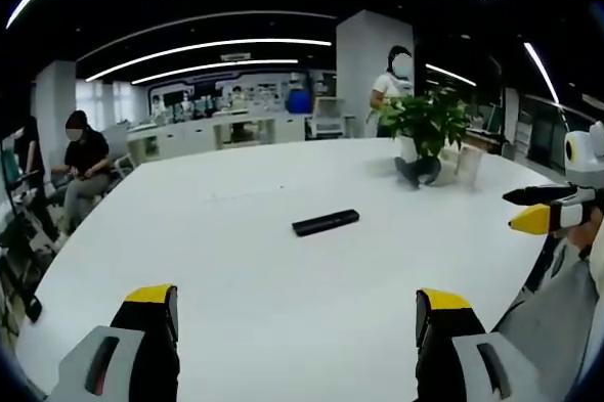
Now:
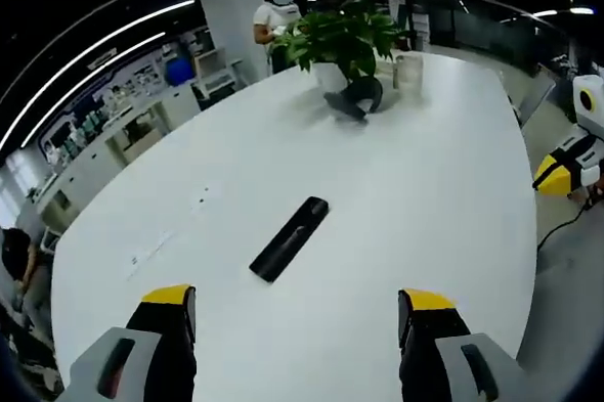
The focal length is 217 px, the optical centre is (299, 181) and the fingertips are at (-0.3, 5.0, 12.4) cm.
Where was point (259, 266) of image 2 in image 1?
[298, 225]
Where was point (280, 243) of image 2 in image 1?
[317, 222]
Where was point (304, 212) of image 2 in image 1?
[343, 213]
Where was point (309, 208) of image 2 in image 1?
[347, 214]
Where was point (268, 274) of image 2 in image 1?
[302, 232]
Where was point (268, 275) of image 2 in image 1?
[302, 233]
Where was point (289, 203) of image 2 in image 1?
[336, 208]
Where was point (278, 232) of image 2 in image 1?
[320, 217]
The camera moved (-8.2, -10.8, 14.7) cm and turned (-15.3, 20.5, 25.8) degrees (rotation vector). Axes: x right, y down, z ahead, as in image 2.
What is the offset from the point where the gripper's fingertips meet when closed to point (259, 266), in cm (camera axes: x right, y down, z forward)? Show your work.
In image 1: (298, 225)
Lens distortion: small
Corrected for the turn = (298, 225) rotated by (15.3, -20.5, -25.8) degrees = (227, 182)
Parallax in y = 182 − 266 = -84 px
Pixels from centre = 182 − 181 = 1 px
Depth = (focal length × move down − pixels from centre × move ahead) ÷ parallax = (217 × (-10.8) − 1 × 14.7) ÷ (-84) = (-2343.6 − 14.7) ÷ (-84) = -2358.3 ÷ (-84) = 28.1 cm
Right of the camera ≈ -5.5 cm
Down from the camera ≈ 11.8 cm
Offset = (right, down, depth) − fingertips = (-5.5, 11.8, 28.1) − (-0.3, 5.0, 12.4) = (-5.2, 6.8, 15.7) cm
Between the fingers? no
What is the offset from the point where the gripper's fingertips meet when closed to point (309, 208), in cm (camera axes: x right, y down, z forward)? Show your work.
In image 1: (347, 214)
Lens distortion: small
Corrected for the turn = (347, 214) rotated by (15.3, -20.5, -25.8) degrees = (267, 150)
Parallax in y = 150 − 208 = -58 px
Pixels from centre = 150 − 181 = -31 px
Depth = (focal length × move down − pixels from centre × move ahead) ÷ parallax = (217 × (-10.8) − (-31) × 14.7) ÷ (-58) = (-2343.6 − (-455.7)) ÷ (-58) = -1887.9 ÷ (-58) = 32.6 cm
Right of the camera = (x − centre x) × depth ÷ focal length = (309 − 299) × 32.6 ÷ 217 = 1.5 cm
Down from the camera = (y − centre y) × depth ÷ focal length = (208 − 181) × 32.6 ÷ 217 = 4.1 cm
Offset = (right, down, depth) − fingertips = (1.5, 4.1, 32.6) − (-0.3, 5.0, 12.4) = (1.8, -0.9, 20.2) cm
Between the fingers? no
